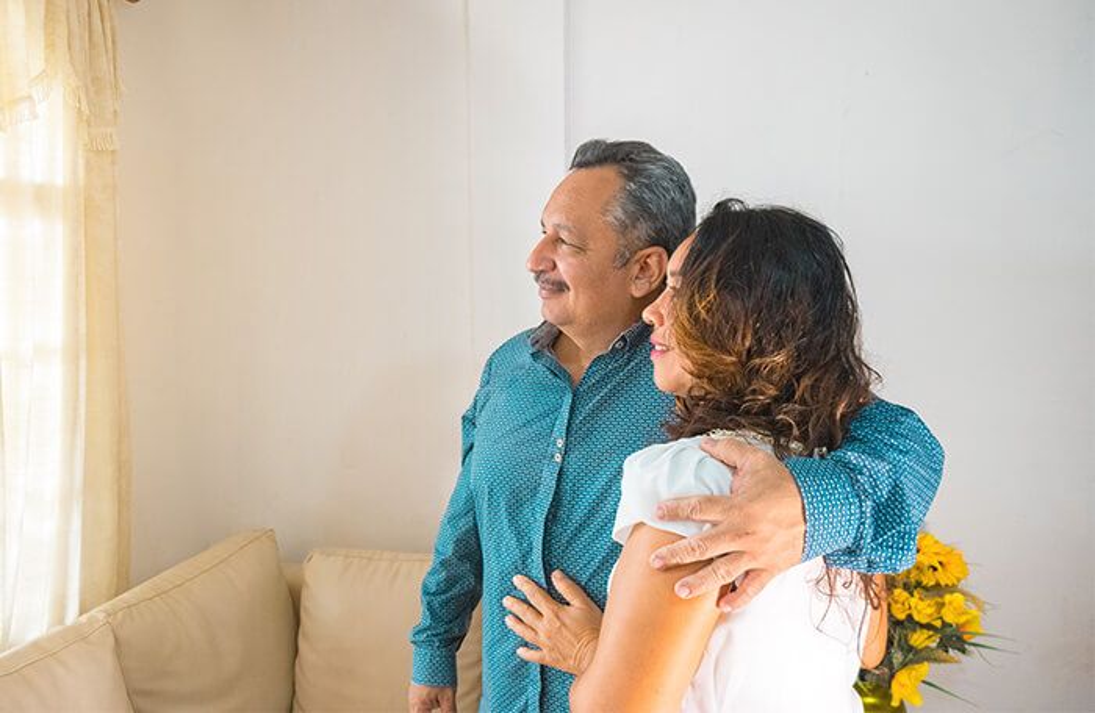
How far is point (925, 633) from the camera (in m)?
1.809
